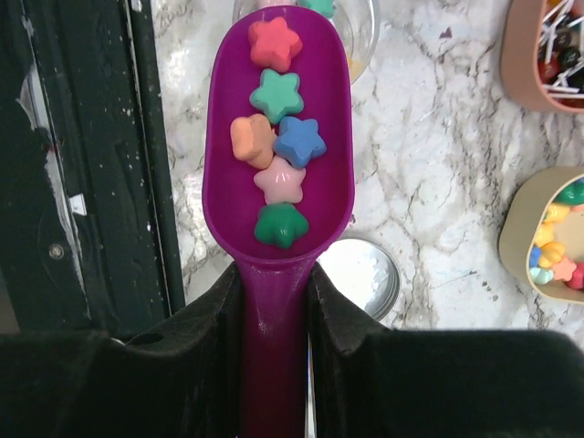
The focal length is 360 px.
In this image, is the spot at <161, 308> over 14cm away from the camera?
yes
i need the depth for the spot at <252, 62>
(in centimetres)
15.9
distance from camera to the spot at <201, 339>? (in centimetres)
7.2
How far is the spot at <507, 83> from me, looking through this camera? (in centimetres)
25.9
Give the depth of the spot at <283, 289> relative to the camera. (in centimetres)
12.3
